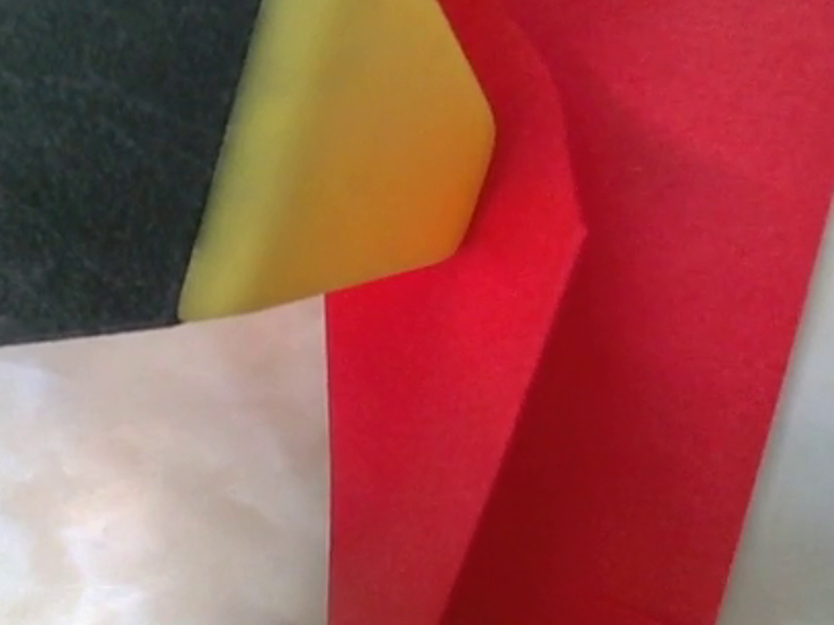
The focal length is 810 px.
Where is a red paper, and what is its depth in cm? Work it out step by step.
Location: (693, 5)
Edges: (328, 319), (782, 373)
Size in pixels = sqrt((782 - 328)^2 + (373 - 319)^2) = 457 px
Real size: about 5.3 cm
Depth = focal length * real size / size in pixels = 810 * 5.3 / 457 = 9.4 cm
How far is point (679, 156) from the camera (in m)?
0.094
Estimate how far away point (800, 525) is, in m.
0.085
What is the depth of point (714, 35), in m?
0.095
